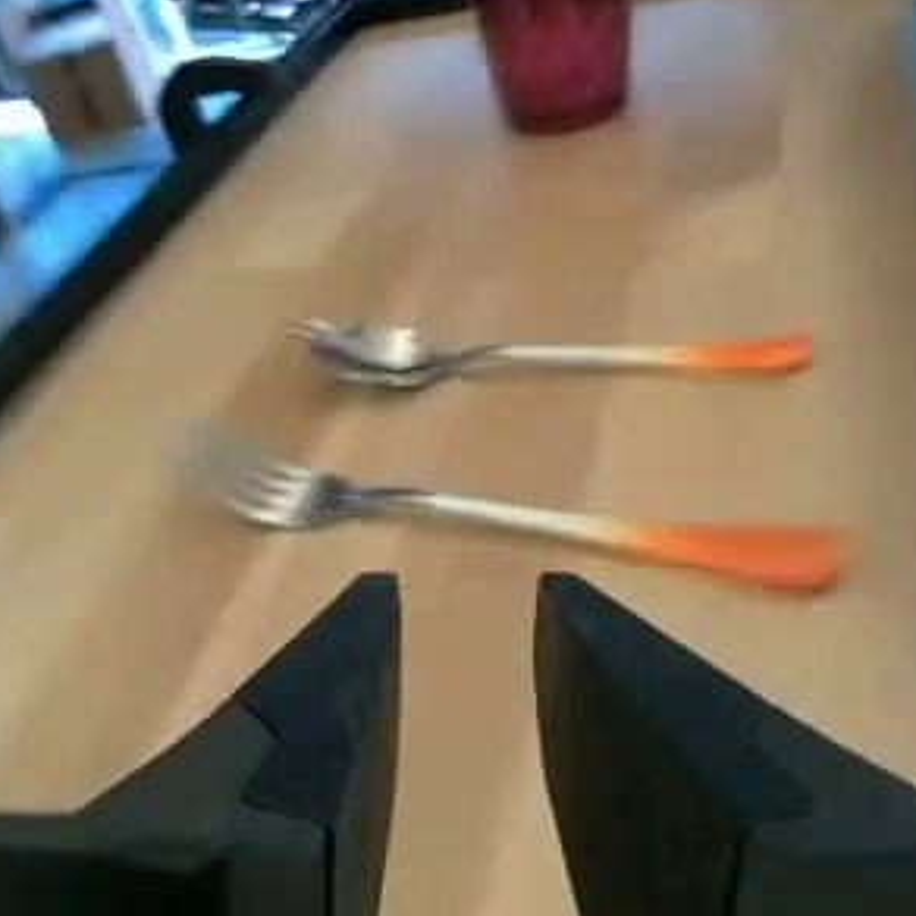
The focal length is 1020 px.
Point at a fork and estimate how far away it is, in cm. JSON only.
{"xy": [782, 556], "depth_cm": 25.0}
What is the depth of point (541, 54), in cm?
46.5
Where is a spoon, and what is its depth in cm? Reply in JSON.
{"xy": [371, 352], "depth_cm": 35.7}
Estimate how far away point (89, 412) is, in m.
0.39
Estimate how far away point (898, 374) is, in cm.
29.3
